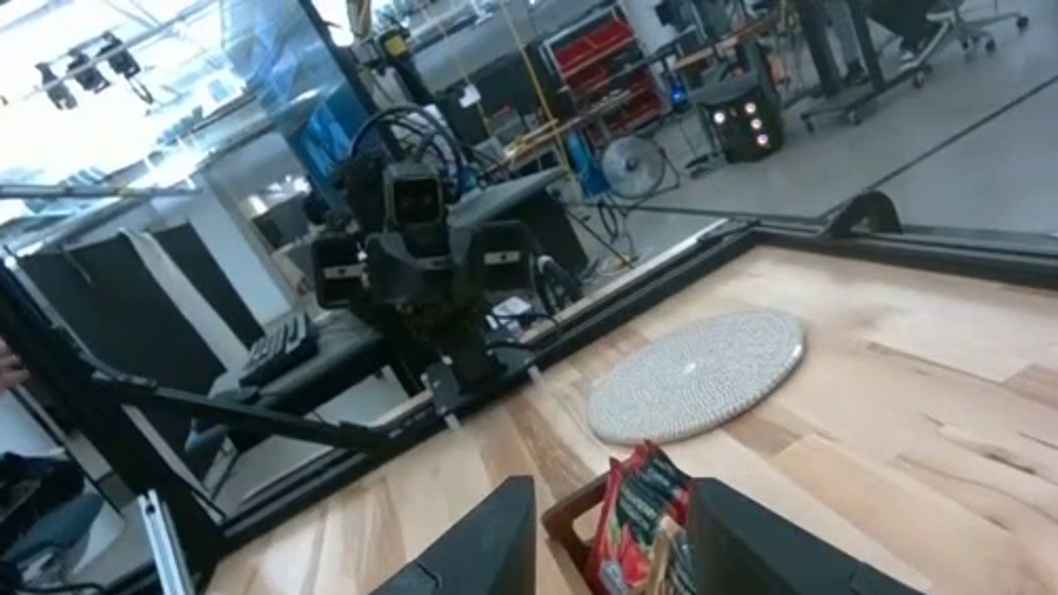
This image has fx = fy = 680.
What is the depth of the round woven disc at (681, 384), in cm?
56.8
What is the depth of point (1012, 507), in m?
0.322
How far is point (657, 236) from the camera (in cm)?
411.6
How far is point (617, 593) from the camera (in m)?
0.351
